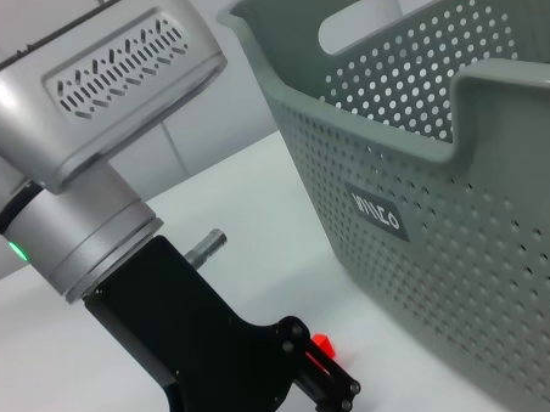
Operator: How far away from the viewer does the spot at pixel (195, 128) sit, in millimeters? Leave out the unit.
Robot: 790
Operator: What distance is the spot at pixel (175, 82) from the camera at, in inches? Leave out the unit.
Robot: 11.4
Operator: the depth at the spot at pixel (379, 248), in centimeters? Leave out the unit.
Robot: 37.4
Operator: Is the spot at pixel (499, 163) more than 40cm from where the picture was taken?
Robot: Nope.
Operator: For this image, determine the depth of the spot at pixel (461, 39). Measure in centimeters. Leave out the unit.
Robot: 52.8
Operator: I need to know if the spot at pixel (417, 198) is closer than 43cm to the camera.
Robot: Yep.
